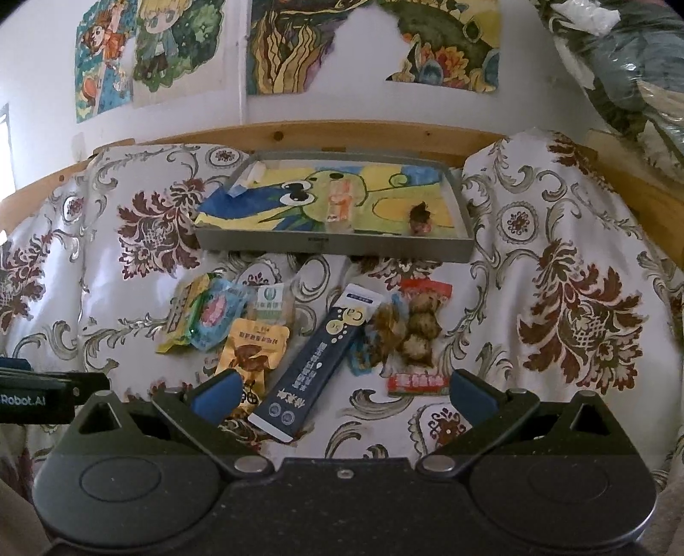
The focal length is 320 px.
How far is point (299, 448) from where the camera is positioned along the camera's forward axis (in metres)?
0.226

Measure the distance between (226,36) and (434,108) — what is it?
0.487 metres

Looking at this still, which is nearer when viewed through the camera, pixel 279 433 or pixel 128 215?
pixel 279 433

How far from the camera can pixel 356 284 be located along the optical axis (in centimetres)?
35.0

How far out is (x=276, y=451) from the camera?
21.4 centimetres

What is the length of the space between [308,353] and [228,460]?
0.239 metres

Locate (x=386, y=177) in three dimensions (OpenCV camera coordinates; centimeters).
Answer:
(7.2, -20.7, 53.3)

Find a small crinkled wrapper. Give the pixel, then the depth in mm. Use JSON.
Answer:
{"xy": [382, 331], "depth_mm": 329}

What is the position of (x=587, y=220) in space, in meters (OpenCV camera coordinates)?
(0.299, -0.092, 0.304)

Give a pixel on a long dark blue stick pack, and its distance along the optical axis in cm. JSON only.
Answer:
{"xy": [316, 364], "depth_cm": 28.5}

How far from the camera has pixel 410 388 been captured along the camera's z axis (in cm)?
28.8

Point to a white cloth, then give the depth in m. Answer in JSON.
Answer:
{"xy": [505, 299], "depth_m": 0.316}

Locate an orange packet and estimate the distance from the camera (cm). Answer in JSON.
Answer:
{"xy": [252, 349], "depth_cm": 30.3}

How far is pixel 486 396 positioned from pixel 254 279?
33.8 cm

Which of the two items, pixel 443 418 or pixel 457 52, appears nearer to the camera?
pixel 443 418

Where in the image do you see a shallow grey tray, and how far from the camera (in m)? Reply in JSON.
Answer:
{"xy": [334, 244], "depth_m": 0.374}

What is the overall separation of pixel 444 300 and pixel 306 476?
1.059 feet

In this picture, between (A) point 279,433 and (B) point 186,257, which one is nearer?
(A) point 279,433

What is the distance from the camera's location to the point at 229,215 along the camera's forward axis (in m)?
0.443

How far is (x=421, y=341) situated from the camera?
12.42 inches

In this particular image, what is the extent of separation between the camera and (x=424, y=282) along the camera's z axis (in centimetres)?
36.3

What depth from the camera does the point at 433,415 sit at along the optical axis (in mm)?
228
